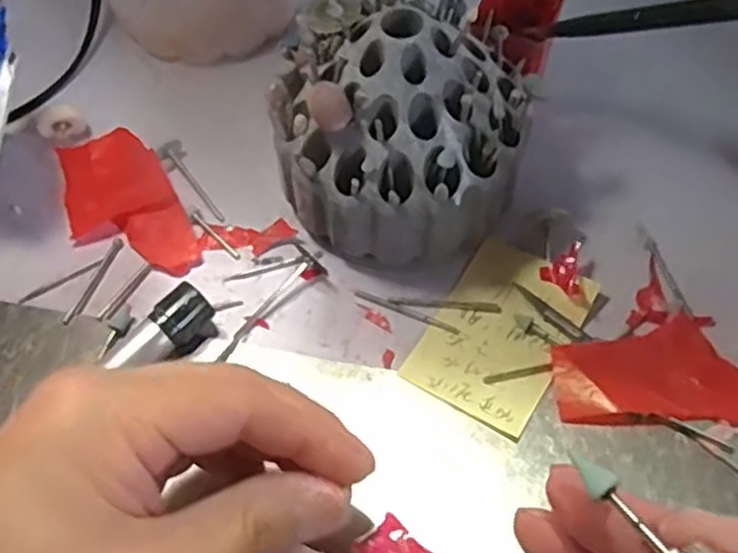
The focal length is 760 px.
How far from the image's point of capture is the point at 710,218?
1.079 feet

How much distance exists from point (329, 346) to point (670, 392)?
12.9 cm

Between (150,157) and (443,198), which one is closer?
(443,198)

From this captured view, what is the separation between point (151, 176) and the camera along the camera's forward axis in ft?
1.116

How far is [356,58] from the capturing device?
0.274m

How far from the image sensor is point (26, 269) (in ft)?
1.061

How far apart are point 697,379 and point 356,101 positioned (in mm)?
164

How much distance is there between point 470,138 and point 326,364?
10.2 centimetres

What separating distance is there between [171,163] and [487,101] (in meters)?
0.150

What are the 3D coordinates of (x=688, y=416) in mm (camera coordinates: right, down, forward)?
(116, 51, 281)

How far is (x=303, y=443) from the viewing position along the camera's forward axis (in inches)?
8.23

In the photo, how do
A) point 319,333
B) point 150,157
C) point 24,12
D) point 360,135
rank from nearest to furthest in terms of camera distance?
point 360,135
point 319,333
point 150,157
point 24,12

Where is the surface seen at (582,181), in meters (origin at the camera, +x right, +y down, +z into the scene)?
(0.094, -0.042, 0.339)

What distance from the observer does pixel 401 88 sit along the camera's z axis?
0.883 ft

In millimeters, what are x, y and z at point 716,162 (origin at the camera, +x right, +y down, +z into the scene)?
(155, -51, 344)

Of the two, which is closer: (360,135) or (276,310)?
(360,135)

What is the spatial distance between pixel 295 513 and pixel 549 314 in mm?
145

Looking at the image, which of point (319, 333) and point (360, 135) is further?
point (319, 333)

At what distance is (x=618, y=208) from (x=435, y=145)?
4.05 inches

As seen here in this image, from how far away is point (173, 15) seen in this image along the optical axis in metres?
0.349

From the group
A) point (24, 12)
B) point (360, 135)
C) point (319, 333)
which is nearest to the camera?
point (360, 135)

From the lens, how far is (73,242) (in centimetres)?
32.6

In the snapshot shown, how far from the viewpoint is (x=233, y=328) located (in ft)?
1.005
